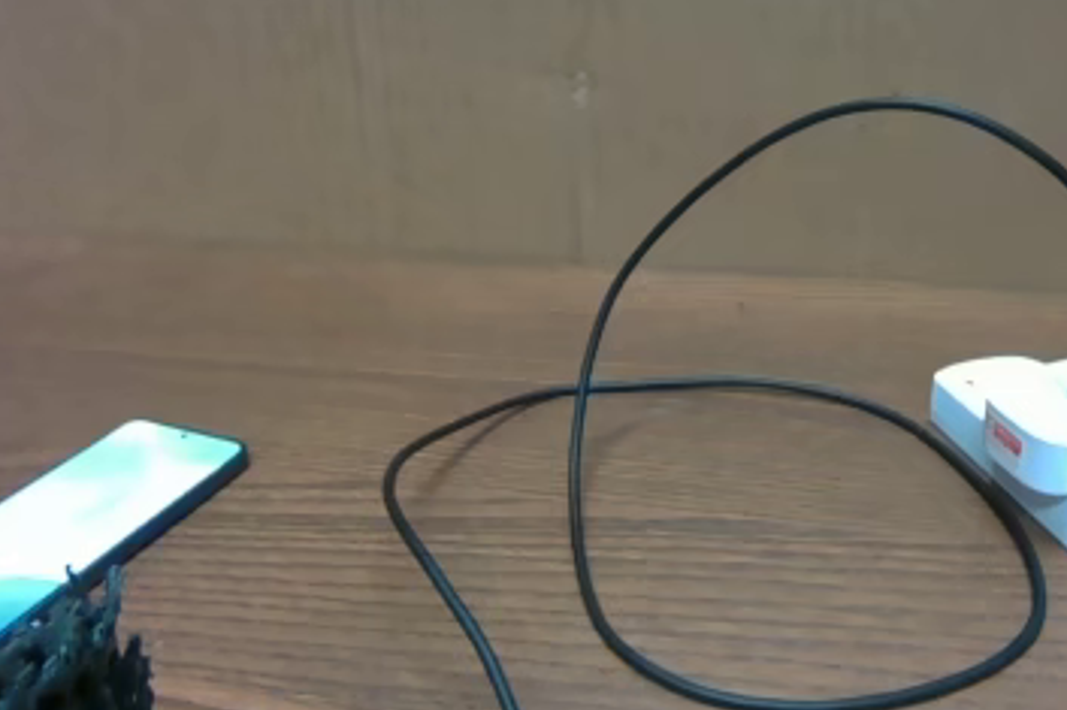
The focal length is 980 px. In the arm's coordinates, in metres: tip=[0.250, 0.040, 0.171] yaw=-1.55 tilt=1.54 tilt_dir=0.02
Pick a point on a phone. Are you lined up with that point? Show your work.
Phone: pixel (46, 542)
Where the gripper would land, going straight down: below the picture
Offset right in the picture ≈ -0.243 m
Offset up in the picture ≈ 0.237 m
Picture right, in the arm's axes = (cos(yaw), sin(yaw)) = (cos(-1.55), sin(-1.55)) = (0.021, -1.000)
Picture up, in the arm's axes = (-sin(yaw), cos(yaw)) = (1.000, 0.021)
Move = offset right × picture right + offset up × picture up = -0.243 × (0.021, -1.000) + 0.237 × (1.000, 0.021) = (0.232, 0.248) m
New position = tip + move = (0.250, 0.040) + (0.232, 0.248) = (0.482, 0.288) m
Length of the move = √(0.232² + 0.248²) = 0.340 m
Lined up (within 0.02 m)? 0.340 ≥ 0.02, so no
